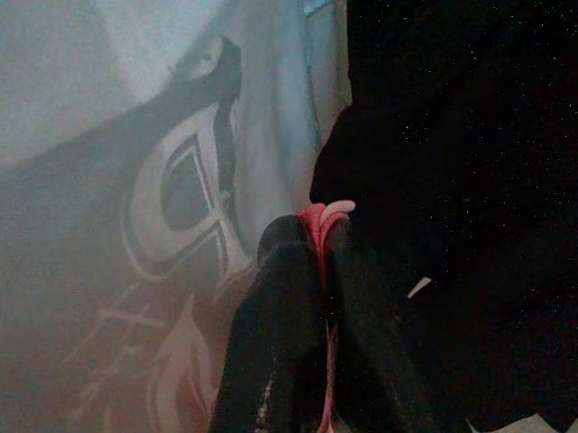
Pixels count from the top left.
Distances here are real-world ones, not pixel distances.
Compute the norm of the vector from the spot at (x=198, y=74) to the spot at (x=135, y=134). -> The distance is about 1.9 inches.
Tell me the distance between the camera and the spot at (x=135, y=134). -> About 5.3 inches from the camera.
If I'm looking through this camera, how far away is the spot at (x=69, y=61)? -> Roughly 4.1 inches.
